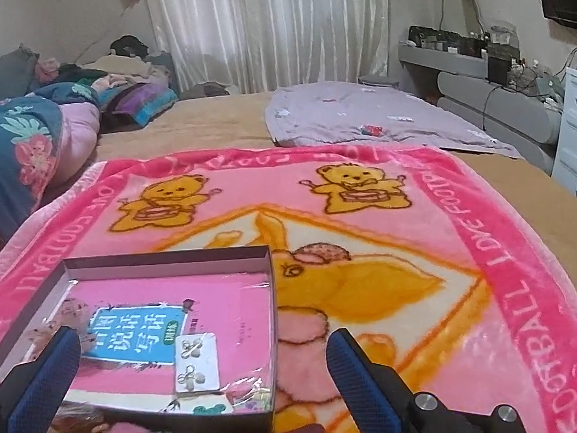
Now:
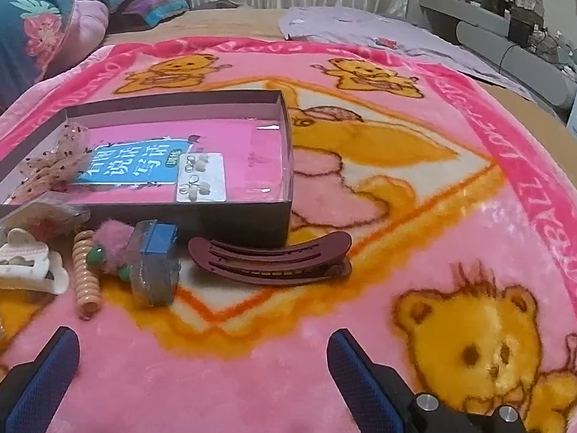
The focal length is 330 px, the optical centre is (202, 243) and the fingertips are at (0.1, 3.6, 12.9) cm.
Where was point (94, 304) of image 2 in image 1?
out of view
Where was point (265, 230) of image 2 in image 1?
[253, 426]
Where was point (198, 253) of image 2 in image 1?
out of view
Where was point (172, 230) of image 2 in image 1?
out of view
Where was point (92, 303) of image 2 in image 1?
out of view
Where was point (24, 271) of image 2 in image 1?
out of view
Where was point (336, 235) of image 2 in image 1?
[313, 427]
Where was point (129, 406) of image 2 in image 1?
out of view
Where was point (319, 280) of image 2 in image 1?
out of view
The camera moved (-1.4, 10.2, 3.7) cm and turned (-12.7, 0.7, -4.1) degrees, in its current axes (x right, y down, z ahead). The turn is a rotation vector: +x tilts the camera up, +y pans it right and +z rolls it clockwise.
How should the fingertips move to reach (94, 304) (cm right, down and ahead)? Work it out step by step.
Match in image 1: out of view, so can't triangulate
Depth ≈ 19.8 cm
Right of the camera ≈ -6.9 cm
Down from the camera ≈ 3.8 cm
From the fingertips = (right, down, depth) - fingertips = (-6.9, 3.8, 19.8) - (0.1, 3.6, 12.9) = (-7.0, 0.2, 6.9) cm
Would closing now pinch that exact spot? no
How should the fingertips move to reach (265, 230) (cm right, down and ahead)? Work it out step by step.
Match in image 1: (253, 426)
Lens distortion: too large to triangulate
Depth ≈ 21.7 cm
Right of the camera = (x - centre x) × depth / focal length = (265 - 202) × 21.7 / 330 = 4.1 cm
Down from the camera = (y - centre y) × depth / focal length = (230 - 243) × 21.7 / 330 = -0.9 cm
From the fingertips = (right, down, depth) - fingertips = (4.1, -0.9, 21.7) - (0.1, 3.6, 12.9) = (4.0, -4.5, 8.8) cm
Would closing now pinch that exact spot? no
